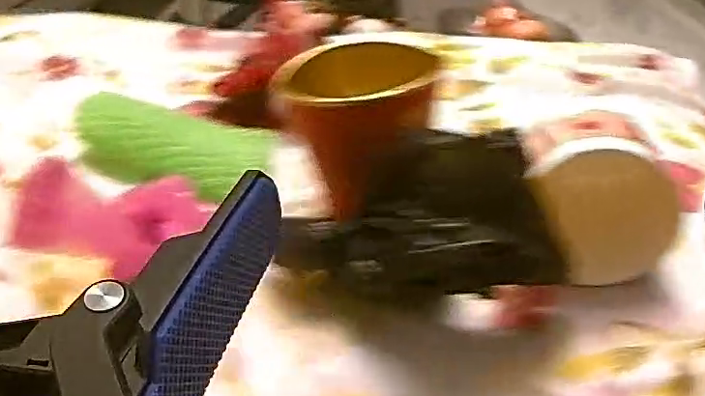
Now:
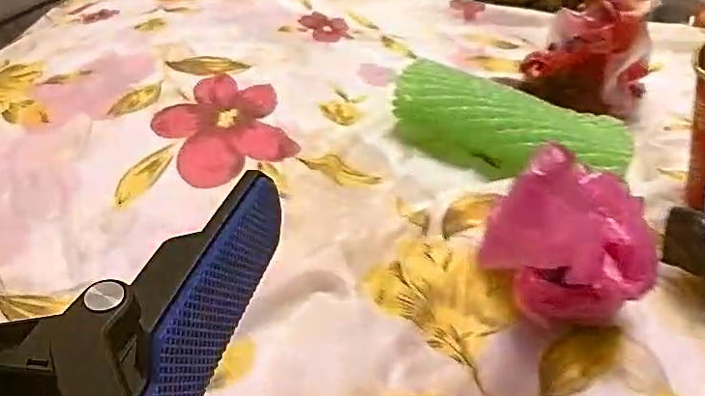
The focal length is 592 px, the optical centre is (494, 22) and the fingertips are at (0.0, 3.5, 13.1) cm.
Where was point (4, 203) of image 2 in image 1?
out of view
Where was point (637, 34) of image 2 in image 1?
[297, 50]
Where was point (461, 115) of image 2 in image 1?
[120, 137]
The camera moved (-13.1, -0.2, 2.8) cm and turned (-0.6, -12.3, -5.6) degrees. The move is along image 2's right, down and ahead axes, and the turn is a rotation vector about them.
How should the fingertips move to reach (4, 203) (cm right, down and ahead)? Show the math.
Same point in image 1: out of view, so can't triangulate
Depth by eye: about 16.1 cm
Right of the camera: about -19.0 cm
Down from the camera: about 7.0 cm
Offset = (right, down, depth) - fingertips = (-19.0, 7.0, 16.1) - (0.0, 3.5, 13.1) = (-19.0, 3.5, 3.0) cm
If I closed now, would that point be between the fingertips? no
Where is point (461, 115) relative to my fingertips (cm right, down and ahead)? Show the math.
Same point in image 1: (120, 137)
Lens distortion: too large to triangulate
Depth by eye: about 28.4 cm
Right of the camera = (x - centre x) * depth / focal length = (461 - 494) * 28.4 / 592 = -1.6 cm
Down from the camera = (y - centre y) * depth / focal length = (115 - 22) * 28.4 / 592 = 4.5 cm
Offset = (right, down, depth) - fingertips = (-1.6, 4.5, 28.4) - (0.0, 3.5, 13.1) = (-1.6, 1.0, 15.3) cm
If I closed now, would that point be between the fingertips? no
